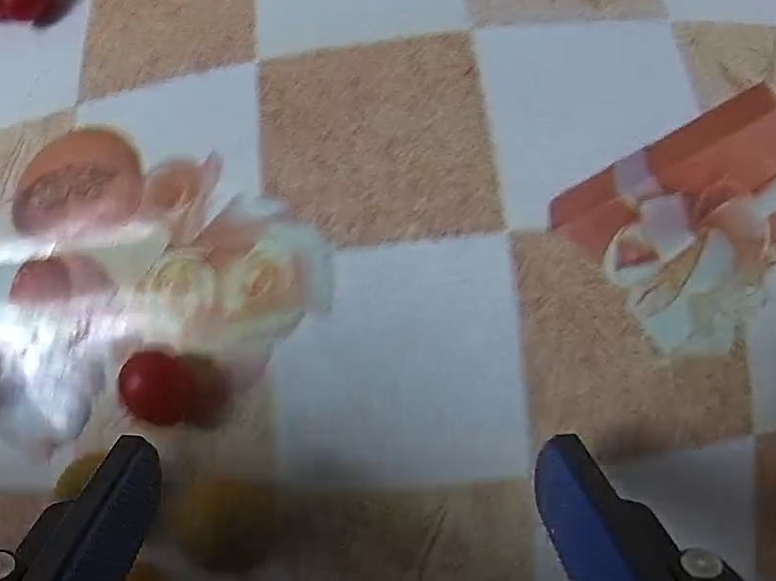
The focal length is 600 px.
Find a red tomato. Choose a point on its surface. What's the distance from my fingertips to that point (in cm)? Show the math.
Where the fingertips would meet: pixel (351, 454), depth ~ 12.9 cm
Red tomato: pixel (154, 378), depth ~ 14.5 cm
Forward = object depth - fingertip depth = 14.5 - 12.9 = 1.6 cm
Right of the fingertips ~ -5.0 cm
Down from the fingertips ~ -1.4 cm
Distance = sqrt(forward**2 + right**2 + down**2) = sqrt(1.6**2 + (-5.0)**2 + (-1.4)**2) = 5.4 cm
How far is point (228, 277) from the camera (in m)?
0.17
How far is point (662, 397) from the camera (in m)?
0.14
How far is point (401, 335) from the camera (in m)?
0.15
